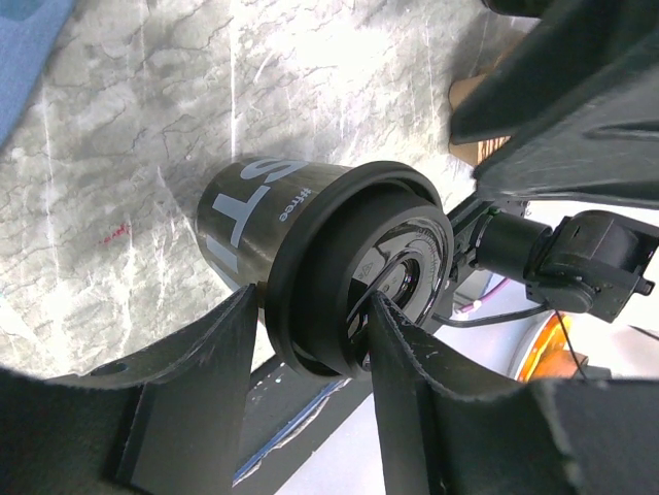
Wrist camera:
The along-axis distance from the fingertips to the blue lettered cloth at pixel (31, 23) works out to 5.8 centimeters.
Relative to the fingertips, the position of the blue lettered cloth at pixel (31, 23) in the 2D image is higher.
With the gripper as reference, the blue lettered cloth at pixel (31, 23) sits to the left.
